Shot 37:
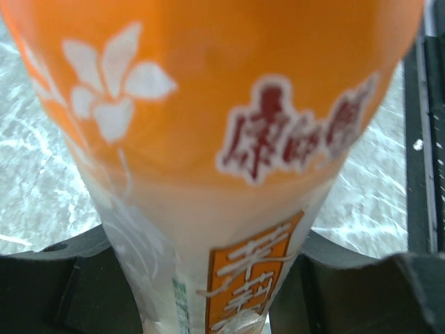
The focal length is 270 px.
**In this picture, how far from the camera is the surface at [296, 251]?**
Estimated at 0.072 meters.

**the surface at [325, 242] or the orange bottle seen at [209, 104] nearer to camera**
Pretty sure it's the orange bottle seen at [209, 104].

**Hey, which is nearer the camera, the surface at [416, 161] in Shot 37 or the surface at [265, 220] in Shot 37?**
The surface at [265, 220] in Shot 37.

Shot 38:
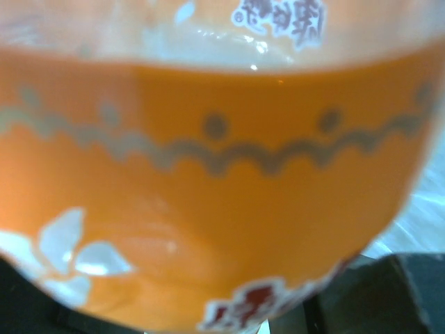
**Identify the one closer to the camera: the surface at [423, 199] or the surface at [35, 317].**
The surface at [35, 317] is nearer the lens.

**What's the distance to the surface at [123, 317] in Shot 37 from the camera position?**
0.090 meters.

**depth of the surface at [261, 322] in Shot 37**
The depth is 0.103 meters.

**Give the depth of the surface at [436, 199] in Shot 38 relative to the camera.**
It's roughly 0.185 meters from the lens.

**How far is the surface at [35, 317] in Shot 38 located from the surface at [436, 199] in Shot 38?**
Around 0.228 meters, point to point.

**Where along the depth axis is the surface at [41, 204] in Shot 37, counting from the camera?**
About 0.262 meters.

